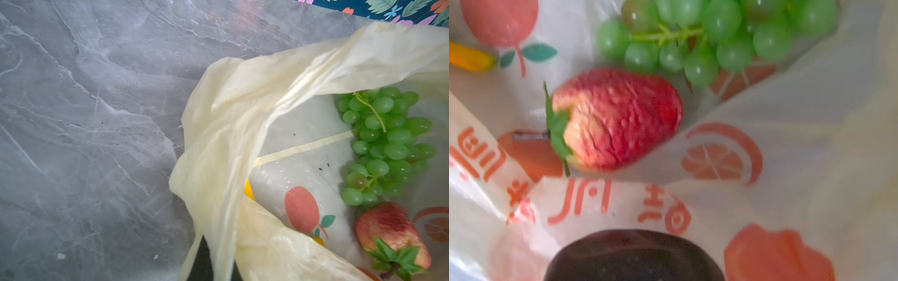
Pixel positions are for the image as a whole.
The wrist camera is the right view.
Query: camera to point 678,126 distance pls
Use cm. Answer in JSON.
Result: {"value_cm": 17.0}
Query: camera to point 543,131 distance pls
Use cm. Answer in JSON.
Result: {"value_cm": 17.0}
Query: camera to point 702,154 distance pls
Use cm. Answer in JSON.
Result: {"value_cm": 16.5}
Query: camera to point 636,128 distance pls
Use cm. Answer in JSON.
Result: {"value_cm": 15.0}
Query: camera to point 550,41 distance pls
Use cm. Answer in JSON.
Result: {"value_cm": 17.1}
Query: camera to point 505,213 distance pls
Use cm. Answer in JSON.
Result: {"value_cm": 13.4}
